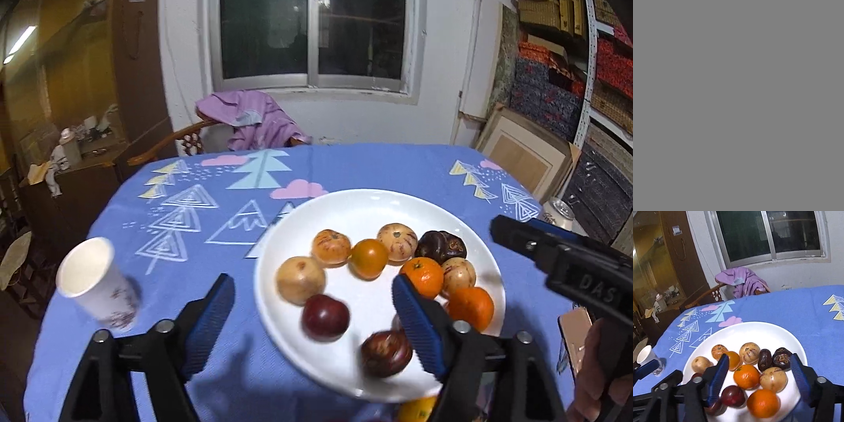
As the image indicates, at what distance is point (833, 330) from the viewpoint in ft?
0.750

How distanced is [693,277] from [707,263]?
0.241m

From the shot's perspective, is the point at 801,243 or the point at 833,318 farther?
the point at 801,243

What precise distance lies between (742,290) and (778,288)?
17.55 inches

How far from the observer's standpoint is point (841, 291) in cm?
32.8

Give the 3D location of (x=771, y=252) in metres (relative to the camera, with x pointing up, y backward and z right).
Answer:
(0.671, -1.132, 0.320)

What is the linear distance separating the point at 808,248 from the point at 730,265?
89.6cm

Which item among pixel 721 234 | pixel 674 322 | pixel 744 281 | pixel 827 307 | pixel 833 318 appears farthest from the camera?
pixel 721 234

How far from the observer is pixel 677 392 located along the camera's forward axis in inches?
2.64

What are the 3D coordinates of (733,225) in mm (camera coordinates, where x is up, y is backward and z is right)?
(1013, -1101, -109)

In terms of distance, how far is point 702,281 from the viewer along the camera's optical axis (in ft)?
4.396

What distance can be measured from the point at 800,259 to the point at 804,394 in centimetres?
127.6

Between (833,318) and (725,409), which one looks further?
(833,318)

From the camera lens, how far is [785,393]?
0.521 feet

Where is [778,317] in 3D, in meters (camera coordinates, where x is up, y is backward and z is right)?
(-0.001, -0.342, 0.114)

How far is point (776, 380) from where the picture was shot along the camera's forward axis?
15.9cm

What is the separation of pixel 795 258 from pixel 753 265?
1.465 feet

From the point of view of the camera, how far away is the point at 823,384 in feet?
0.167

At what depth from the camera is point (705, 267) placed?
4.353 feet

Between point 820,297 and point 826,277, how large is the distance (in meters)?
0.917

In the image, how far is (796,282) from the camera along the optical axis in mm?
1122

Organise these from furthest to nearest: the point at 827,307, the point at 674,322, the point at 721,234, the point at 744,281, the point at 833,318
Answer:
the point at 721,234 > the point at 744,281 > the point at 674,322 > the point at 827,307 > the point at 833,318

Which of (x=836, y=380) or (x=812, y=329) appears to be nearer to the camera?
(x=836, y=380)
